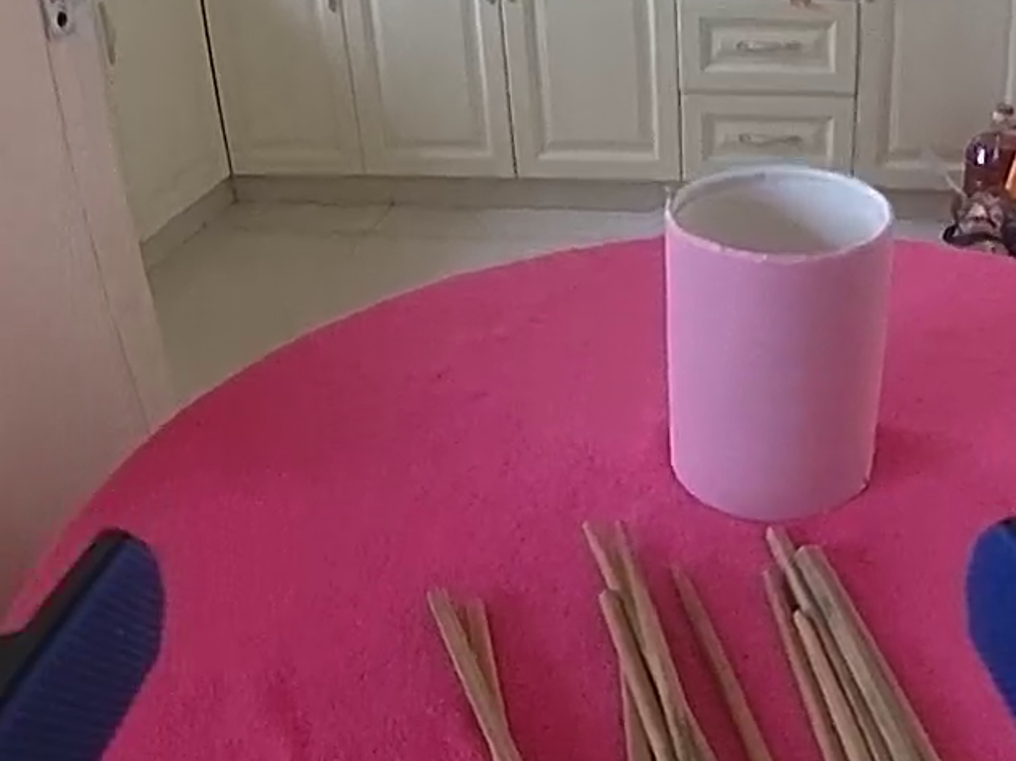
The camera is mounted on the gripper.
Q: Right or left: which direction should I push the upright pink cup to widen its gap from the photo's centre line?
A: right
Q: Which side of the upright pink cup would you tap to send it away from the middle of the picture, right or left?
A: left
